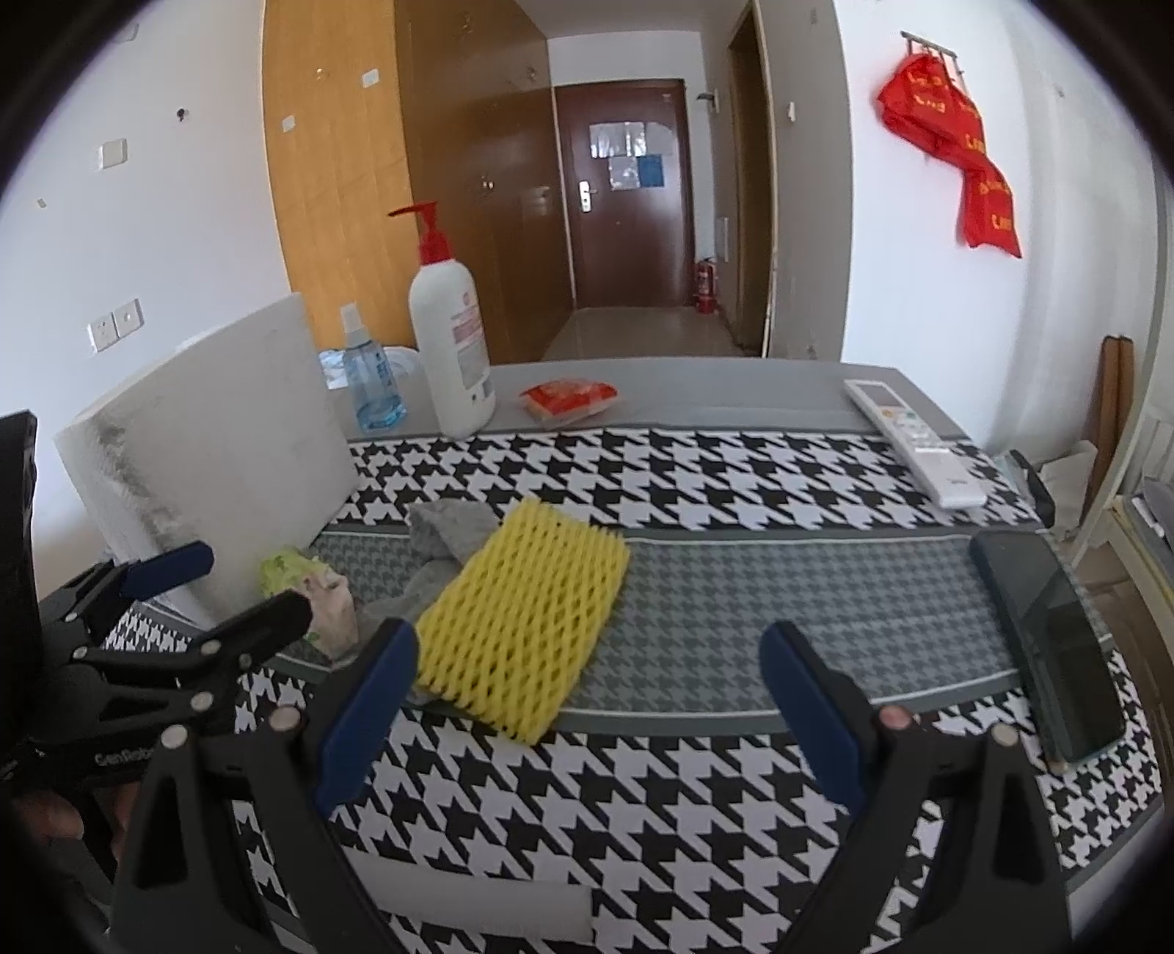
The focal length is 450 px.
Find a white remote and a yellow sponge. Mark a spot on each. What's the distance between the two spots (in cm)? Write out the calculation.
White remote: at (935, 465), depth ≈ 25.2 cm
Yellow sponge: at (507, 641), depth ≈ 17.9 cm
Gap across the image ≈ 29.5 cm
Depth gap = 25.2 - 17.9 = 7.3 cm
Straight-line distance = √(gap across the image² + depth gap²) = √(29.5² + 7.3²) = 30.4 cm
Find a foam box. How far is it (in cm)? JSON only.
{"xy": [221, 445], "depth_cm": 19.2}
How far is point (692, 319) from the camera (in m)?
3.199
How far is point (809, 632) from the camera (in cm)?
18.9
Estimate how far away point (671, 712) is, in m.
0.168
